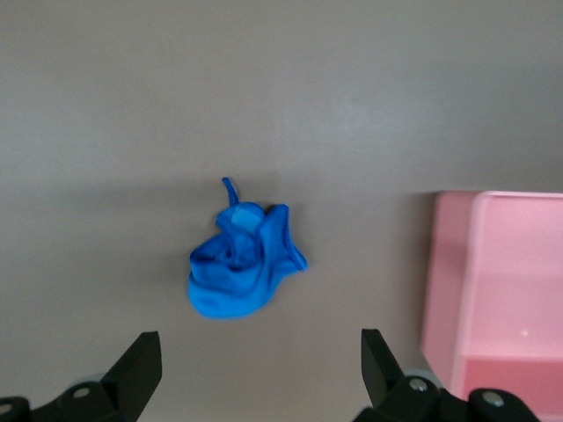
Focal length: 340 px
To center the gripper on the cloth at <233, 283>, go left or right? Compared with the jaws, the cloth at <233, 283> is off to the left.
Moving forward 14 centimetres along where it's aimed, does the hand stay short of the cloth at <233, 283>? (yes/no) yes
